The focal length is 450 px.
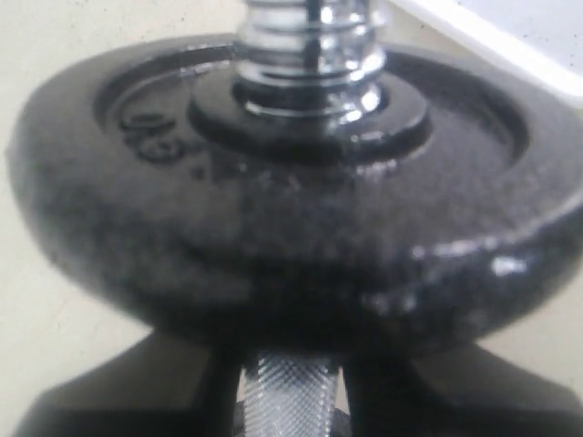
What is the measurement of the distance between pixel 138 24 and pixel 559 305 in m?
0.286

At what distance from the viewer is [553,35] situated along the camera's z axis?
0.235 meters

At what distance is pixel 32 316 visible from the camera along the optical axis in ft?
0.893

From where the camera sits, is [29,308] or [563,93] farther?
[29,308]

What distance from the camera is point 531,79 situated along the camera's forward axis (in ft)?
0.770

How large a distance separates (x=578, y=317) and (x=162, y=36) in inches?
10.86

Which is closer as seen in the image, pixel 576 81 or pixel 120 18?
pixel 576 81

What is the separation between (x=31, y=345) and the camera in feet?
0.883

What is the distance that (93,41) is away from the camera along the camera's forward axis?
295mm

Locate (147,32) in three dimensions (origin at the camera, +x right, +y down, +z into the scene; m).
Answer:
(-0.091, -0.106, 0.287)

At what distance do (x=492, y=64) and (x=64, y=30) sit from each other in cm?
26.8

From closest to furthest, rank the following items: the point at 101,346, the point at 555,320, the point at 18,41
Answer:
the point at 555,320, the point at 101,346, the point at 18,41

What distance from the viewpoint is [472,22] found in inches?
9.67

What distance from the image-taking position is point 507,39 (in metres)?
0.240

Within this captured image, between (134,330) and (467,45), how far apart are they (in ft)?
0.801

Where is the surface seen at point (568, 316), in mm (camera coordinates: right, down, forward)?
(130, 55, 210)

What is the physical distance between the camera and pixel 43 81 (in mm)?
299

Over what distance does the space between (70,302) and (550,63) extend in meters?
0.298

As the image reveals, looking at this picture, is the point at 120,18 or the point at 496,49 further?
the point at 120,18

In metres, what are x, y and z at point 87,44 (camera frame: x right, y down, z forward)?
(-0.132, -0.101, 0.296)

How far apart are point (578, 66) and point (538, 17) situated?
33 mm

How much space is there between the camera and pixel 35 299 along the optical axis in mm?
273

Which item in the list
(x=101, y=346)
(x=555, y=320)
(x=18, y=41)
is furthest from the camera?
(x=18, y=41)
